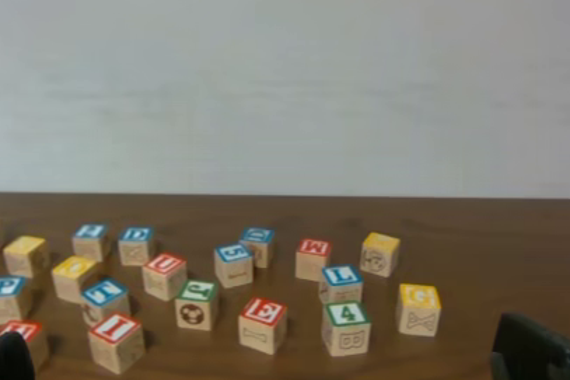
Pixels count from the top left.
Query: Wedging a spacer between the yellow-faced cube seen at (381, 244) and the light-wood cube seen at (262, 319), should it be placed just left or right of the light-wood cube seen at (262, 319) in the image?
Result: right
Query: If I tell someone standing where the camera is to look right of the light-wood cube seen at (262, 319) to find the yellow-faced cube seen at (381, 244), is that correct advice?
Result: yes
